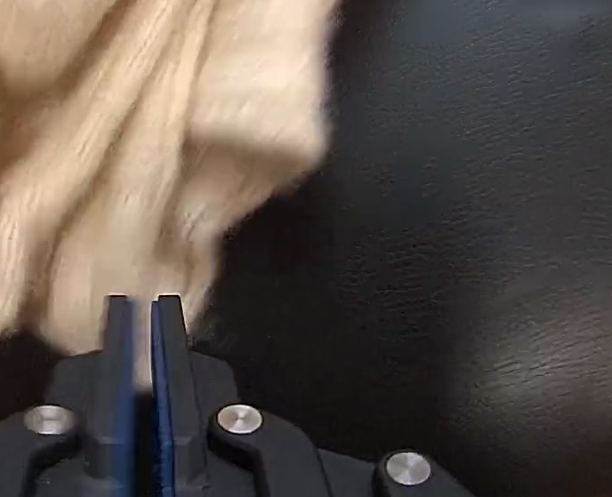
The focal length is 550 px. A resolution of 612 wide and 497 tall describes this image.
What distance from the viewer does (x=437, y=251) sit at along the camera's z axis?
0.15m

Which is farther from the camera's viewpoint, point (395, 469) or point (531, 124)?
point (531, 124)

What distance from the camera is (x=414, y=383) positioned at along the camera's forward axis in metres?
0.14

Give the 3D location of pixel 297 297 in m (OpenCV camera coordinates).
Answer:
(-0.002, 0.014, 0.155)

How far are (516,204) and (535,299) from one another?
0.03 metres

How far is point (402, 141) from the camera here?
15.4cm

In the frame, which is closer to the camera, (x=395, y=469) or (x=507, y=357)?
(x=395, y=469)

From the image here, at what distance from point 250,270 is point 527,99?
9.5 centimetres

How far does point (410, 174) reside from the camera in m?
0.15

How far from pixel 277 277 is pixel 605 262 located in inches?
3.72

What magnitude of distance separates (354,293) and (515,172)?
0.183 ft

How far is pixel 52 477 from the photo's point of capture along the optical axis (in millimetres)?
66

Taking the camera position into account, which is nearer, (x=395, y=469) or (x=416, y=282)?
(x=395, y=469)

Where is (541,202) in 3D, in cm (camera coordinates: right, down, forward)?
(6.6, -1.0, 14.2)

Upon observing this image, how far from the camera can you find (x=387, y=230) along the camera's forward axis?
0.15m

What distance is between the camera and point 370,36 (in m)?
0.16

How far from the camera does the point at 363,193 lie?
15.5 centimetres

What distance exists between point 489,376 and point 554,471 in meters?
0.04

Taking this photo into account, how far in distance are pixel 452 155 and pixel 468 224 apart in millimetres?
20

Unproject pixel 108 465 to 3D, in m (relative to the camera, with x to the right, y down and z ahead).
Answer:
(-0.025, 0.031, 0.069)

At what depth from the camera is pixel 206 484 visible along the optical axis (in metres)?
0.07
